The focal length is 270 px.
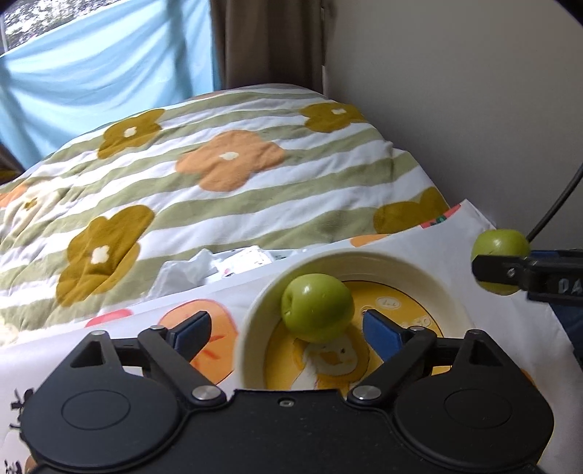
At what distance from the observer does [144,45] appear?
0.867 metres

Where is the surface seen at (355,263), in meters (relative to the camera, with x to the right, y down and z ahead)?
(0.062, 0.009, 0.242)

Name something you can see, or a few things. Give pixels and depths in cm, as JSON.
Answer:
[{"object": "striped flower quilt", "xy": [226, 171], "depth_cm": 65.3}, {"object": "green apple", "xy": [316, 307], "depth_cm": 19.1}, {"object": "wall", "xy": [456, 91], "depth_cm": 58.4}, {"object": "cream bowl", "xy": [418, 284], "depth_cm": 23.0}, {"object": "fruit-print cloth", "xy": [456, 233], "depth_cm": 29.3}]

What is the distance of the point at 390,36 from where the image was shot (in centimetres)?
68.3

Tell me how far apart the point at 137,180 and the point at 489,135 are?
990 millimetres

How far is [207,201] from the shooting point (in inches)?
23.18

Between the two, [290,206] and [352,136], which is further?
[352,136]

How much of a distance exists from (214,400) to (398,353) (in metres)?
0.061

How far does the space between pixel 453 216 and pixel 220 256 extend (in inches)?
14.94

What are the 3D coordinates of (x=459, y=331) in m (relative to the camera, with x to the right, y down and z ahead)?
(0.153, 0.070, 0.199)

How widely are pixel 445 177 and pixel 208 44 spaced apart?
1224mm

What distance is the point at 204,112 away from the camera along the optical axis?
849mm

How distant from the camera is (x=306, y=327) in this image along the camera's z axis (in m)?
0.194

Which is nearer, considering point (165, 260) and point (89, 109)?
point (165, 260)

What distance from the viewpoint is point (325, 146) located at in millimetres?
720

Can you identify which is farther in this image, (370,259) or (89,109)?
(89,109)

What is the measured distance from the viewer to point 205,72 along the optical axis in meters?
1.122

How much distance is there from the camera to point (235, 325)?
23.2 centimetres
